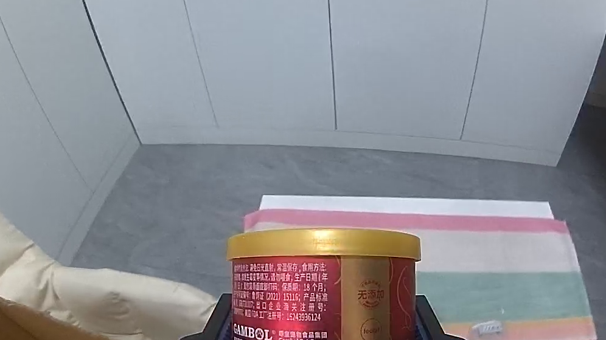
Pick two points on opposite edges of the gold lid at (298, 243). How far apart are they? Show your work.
Physical size ≈ 5.0 cm
Edges: (227, 243), (419, 244)
Size in pixels = √((419 - 227)² + (244 - 243)²) = 192 px
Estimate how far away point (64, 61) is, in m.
1.007
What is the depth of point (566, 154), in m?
1.352
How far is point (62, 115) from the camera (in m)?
1.055
